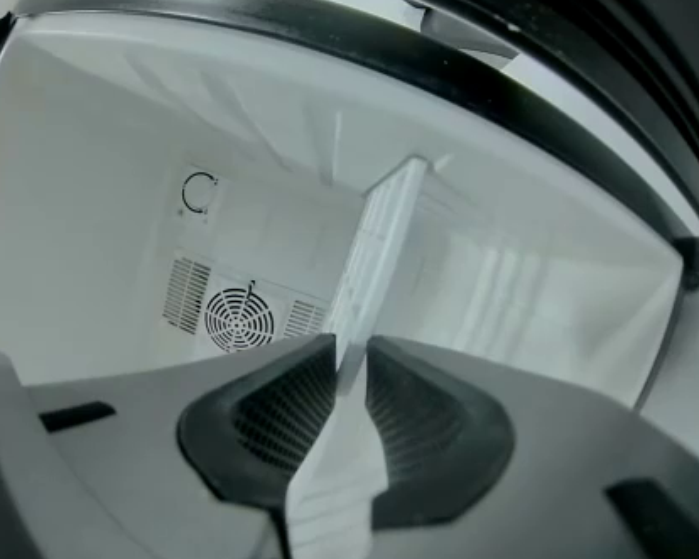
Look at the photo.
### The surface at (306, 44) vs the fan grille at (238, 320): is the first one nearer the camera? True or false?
true

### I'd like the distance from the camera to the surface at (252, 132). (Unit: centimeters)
12.2 centimeters

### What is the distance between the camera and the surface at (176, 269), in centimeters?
27.1 centimeters

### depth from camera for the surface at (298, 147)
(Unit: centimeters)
12.8 centimeters

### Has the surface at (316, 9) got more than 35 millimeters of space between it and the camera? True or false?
true

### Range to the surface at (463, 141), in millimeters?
78 millimeters

